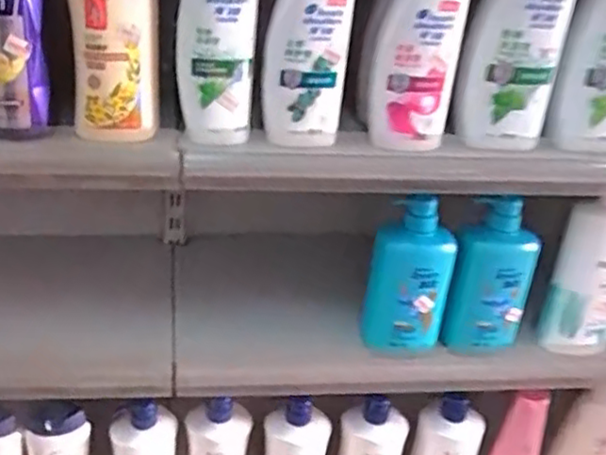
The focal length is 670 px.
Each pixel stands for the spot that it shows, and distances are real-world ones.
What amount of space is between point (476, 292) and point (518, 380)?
0.469 feet

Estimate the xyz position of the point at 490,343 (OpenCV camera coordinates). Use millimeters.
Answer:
(236, 146, 883)

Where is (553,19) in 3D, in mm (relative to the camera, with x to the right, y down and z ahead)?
(254, -213, 701)

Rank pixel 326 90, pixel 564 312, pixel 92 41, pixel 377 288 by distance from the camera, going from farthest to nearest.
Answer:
1. pixel 564 312
2. pixel 377 288
3. pixel 326 90
4. pixel 92 41

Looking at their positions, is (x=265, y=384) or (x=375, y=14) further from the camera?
(x=265, y=384)

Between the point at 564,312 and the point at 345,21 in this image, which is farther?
the point at 564,312

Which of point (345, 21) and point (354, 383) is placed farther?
point (354, 383)

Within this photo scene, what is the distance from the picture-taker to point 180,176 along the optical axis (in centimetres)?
65.2

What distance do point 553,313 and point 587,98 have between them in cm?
30.5

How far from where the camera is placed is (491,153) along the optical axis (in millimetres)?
749

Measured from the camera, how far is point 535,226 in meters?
0.89

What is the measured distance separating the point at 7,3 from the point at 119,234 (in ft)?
1.64

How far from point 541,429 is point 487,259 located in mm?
359

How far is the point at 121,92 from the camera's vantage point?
2.059ft

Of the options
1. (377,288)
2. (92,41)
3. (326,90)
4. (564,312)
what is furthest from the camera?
(564,312)

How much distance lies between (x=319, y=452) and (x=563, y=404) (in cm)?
39.3

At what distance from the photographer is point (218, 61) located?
2.035 ft

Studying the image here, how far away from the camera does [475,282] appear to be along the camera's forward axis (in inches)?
33.22

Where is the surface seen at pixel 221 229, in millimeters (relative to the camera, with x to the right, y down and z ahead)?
(-145, 3, 1178)

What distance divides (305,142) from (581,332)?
0.48 m

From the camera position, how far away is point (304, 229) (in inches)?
44.76

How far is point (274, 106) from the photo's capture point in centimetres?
67.2

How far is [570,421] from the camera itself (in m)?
1.07
